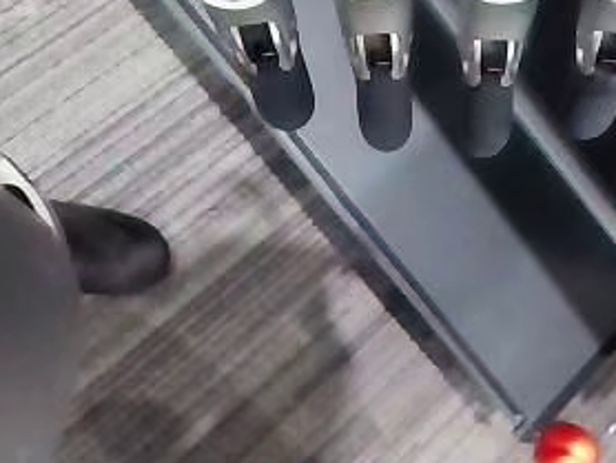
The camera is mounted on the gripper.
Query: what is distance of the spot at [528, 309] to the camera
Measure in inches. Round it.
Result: 20 inches
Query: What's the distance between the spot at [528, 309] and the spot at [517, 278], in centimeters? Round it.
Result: 3 centimeters
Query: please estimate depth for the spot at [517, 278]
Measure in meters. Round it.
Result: 0.51 meters
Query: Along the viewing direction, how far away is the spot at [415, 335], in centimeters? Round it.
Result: 64 centimeters
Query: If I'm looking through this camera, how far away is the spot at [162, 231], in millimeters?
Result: 607 millimeters
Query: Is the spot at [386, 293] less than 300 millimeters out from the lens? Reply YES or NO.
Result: NO
